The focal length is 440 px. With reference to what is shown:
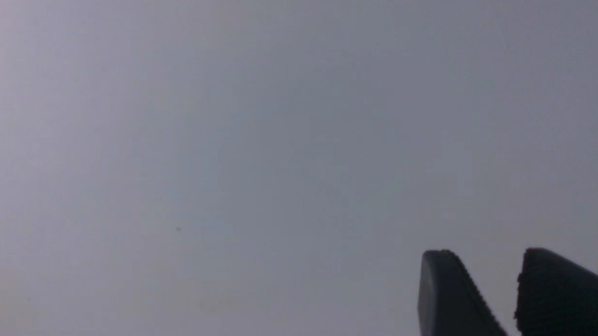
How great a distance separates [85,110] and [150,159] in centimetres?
6.8

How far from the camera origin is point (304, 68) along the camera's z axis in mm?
343

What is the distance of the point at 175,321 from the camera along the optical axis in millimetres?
384

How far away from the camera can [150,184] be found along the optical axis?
37.3 cm

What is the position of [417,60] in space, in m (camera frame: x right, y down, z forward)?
(0.090, -0.081, 0.331)

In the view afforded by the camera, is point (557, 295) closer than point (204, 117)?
Yes

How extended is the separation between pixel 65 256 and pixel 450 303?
1.284ft

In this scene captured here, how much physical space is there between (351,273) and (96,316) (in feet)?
0.758

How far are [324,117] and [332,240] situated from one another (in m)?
0.100

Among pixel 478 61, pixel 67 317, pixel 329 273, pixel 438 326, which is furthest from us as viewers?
pixel 67 317

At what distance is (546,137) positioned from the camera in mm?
325

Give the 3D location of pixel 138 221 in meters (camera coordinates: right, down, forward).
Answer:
(-0.137, 0.046, 0.379)

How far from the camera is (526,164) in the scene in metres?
0.329

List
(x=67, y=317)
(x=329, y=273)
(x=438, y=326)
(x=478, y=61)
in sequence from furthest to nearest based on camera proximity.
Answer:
(x=67, y=317) → (x=329, y=273) → (x=478, y=61) → (x=438, y=326)

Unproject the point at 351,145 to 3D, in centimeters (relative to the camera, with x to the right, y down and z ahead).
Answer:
(4.2, -1.8, 34.4)

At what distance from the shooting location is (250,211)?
1.189ft

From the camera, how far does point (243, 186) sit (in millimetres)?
361

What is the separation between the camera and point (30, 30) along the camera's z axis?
37.4 centimetres

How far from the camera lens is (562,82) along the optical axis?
0.320 metres

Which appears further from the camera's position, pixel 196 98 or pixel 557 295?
pixel 196 98

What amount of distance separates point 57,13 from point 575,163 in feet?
1.394

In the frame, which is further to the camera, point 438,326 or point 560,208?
point 560,208

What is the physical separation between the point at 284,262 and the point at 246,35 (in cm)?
18.5
